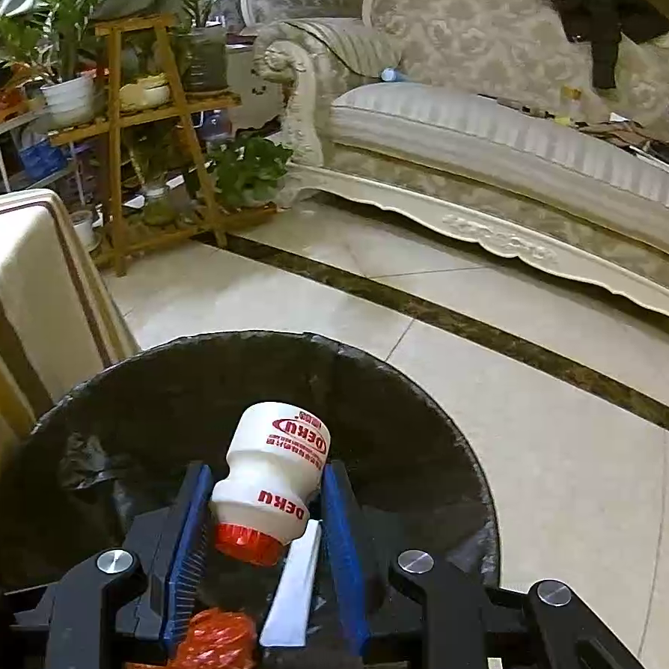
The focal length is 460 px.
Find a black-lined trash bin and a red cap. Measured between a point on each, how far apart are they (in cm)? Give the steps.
Black-lined trash bin: pixel (416, 402), depth ≈ 26.1 cm
Red cap: pixel (249, 544), depth ≈ 10.1 cm
Gap across the image ≈ 9.3 cm
Depth gap = 26.1 - 10.1 = 16.0 cm
Distance = √(gap across the image² + depth gap²) = √(9.3² + 16.0²) = 18.5 cm
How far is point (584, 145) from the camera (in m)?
0.968
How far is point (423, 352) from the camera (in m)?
1.092
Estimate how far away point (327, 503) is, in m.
0.104
